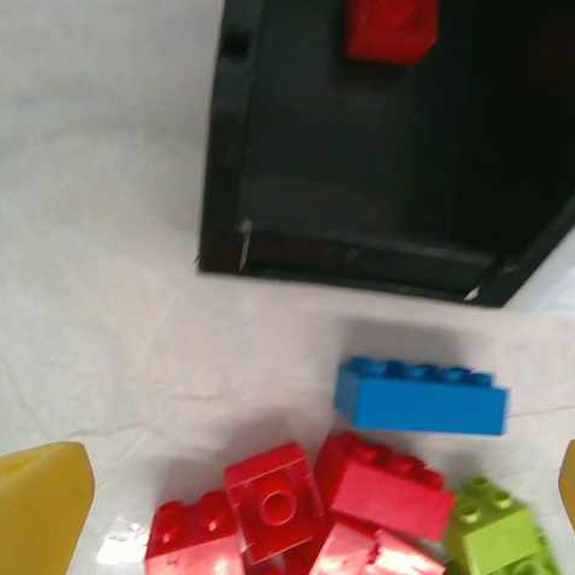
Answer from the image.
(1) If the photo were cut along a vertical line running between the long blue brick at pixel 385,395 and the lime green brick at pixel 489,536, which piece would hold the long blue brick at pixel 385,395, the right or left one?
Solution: left
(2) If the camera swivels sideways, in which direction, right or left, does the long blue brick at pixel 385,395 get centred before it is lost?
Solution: right
